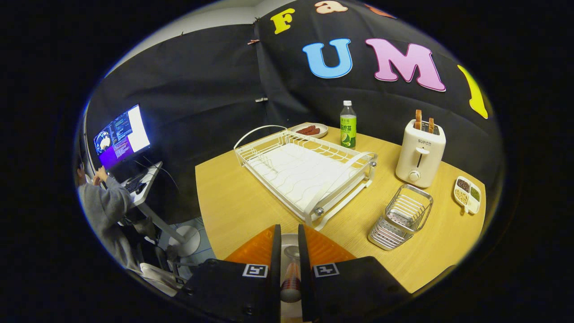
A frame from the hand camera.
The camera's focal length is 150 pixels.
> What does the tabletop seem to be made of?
The tabletop seems to be made of light-coloured wood or a wood-look material.
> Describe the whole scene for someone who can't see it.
A gripper points toward a light wooden table holding a white wire rack, a bottle, a white toaster and a few smaller items. Behind the table is a black cloth backdrop with big colourful letters on it. On the left, a person is near a lit screen.
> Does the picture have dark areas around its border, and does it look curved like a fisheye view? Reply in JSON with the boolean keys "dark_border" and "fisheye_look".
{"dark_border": true, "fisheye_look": true}
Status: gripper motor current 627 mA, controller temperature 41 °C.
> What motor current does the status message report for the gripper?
The reported gripper motor current is 627 mA.
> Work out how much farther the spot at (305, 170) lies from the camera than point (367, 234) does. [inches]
8.0
